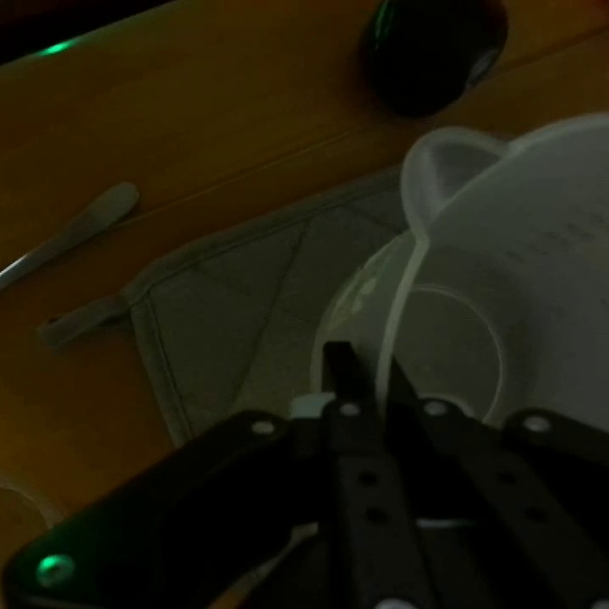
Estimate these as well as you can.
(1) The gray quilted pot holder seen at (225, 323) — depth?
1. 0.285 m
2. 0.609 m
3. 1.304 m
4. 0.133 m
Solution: 1.
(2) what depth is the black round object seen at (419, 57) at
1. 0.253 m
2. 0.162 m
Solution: 1.
